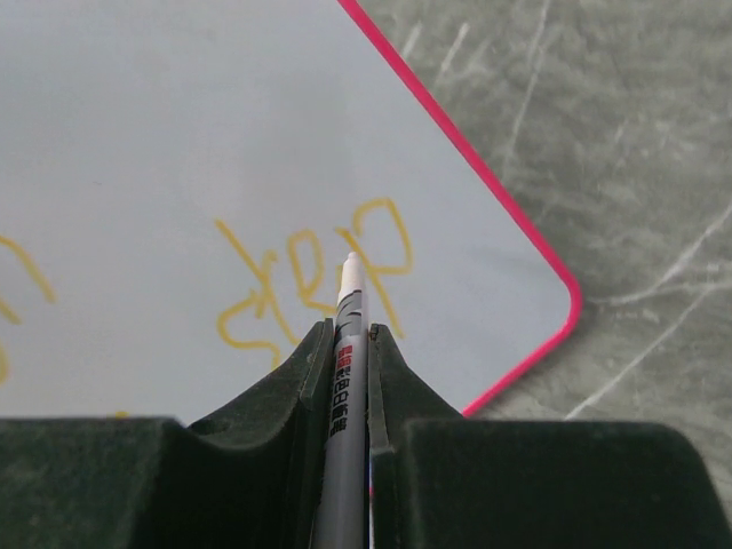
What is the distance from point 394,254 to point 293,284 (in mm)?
50

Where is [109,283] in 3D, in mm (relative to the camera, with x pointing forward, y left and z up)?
(231, 119, -4)

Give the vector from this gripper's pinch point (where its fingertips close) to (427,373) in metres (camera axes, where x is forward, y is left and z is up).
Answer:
(0.114, -0.036, -0.035)

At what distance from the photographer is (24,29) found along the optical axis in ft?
0.638

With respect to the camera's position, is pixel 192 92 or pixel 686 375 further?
pixel 686 375

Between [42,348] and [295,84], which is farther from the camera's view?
[42,348]

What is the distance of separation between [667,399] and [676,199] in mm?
113

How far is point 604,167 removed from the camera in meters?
0.303

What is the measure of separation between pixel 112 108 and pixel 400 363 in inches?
6.83

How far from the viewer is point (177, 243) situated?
0.228m

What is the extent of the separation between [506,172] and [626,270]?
99 mm

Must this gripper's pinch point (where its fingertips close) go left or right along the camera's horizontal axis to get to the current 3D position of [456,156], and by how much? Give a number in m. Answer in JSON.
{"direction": "right", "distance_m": 0.045}

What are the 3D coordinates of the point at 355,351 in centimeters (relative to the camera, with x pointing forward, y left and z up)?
(12.0, 0.3, -1.9)

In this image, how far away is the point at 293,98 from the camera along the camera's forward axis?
0.211 m

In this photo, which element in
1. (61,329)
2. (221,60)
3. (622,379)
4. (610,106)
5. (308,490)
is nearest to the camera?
(308,490)

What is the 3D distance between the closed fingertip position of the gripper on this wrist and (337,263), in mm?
92

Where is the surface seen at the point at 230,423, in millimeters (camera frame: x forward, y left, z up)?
(75, 21, -23)

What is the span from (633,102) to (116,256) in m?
0.309

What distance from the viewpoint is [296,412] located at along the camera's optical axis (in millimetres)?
83

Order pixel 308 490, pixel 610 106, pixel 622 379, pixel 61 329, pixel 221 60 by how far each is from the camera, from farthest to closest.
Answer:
pixel 610 106
pixel 622 379
pixel 61 329
pixel 221 60
pixel 308 490

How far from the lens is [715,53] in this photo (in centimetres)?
29.3

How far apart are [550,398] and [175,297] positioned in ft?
0.683

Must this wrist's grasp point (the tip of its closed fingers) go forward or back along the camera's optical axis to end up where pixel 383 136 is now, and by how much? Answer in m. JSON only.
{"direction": "forward", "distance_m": 0.069}

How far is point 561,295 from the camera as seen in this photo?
253mm

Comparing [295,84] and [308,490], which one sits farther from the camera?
[295,84]

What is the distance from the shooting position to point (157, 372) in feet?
0.814

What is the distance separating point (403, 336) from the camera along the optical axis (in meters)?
0.255
